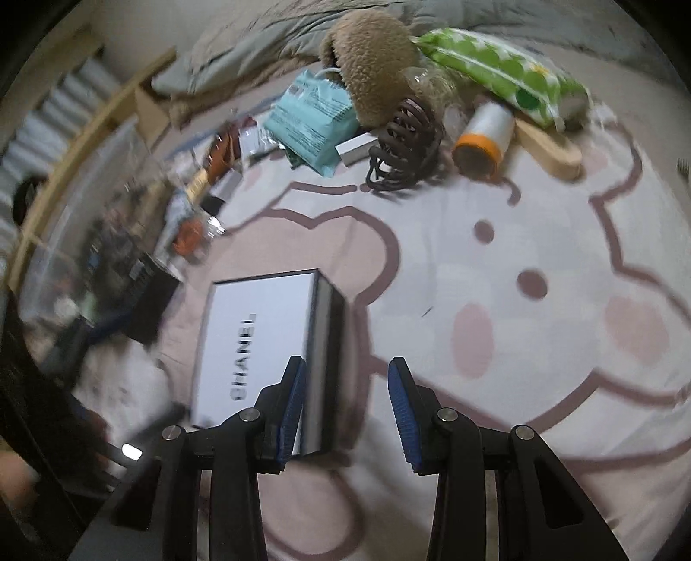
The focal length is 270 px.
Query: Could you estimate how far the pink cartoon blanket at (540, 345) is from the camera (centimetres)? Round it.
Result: Estimated at 14 cm.
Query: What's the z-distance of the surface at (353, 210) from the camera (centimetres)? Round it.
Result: Depth: 24 cm.
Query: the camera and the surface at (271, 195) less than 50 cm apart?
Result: yes
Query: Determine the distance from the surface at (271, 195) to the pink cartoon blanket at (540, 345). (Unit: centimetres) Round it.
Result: 31 cm or so.
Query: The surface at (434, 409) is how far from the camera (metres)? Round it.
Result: Its depth is about 0.08 m.
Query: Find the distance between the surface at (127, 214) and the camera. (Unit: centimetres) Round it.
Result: It's roughly 32 cm from the lens.
